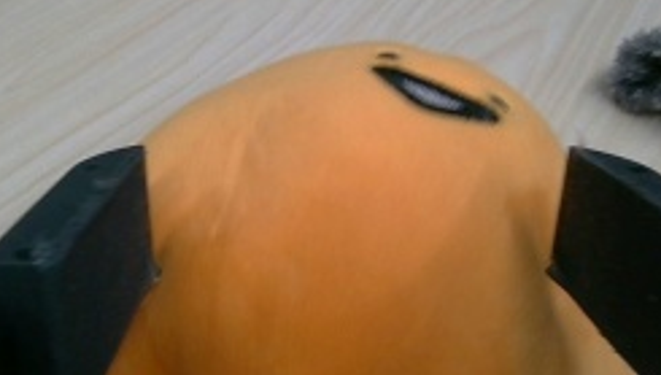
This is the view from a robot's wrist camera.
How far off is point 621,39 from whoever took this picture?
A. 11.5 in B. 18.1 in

A.

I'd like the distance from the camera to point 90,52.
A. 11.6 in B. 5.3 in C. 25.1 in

A.

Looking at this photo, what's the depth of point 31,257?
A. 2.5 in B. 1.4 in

A.

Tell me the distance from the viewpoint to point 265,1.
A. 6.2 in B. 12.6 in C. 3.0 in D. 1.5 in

B.

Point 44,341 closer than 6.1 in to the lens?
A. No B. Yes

B.

